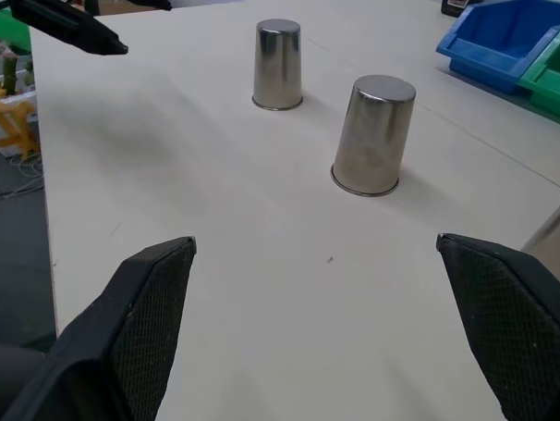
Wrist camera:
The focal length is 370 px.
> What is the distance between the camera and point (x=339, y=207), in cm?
About 28.3 centimeters.
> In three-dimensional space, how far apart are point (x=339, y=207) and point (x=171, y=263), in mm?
About 211 millimeters.
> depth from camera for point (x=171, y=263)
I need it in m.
About 0.084 meters.
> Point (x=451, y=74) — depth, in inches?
About 19.6 inches.
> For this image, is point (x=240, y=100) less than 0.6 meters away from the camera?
Yes.
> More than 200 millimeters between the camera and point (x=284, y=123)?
Yes.
